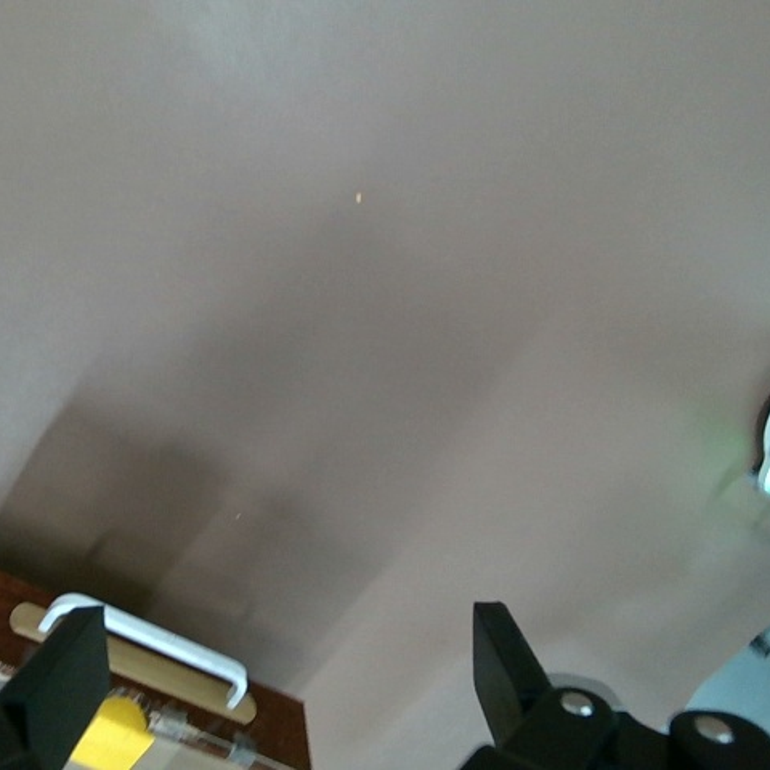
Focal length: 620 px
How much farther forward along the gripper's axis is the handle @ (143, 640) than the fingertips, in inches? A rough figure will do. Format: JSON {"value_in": 11}
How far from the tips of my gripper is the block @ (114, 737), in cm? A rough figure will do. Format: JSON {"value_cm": 40}
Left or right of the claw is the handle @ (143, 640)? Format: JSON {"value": "left"}
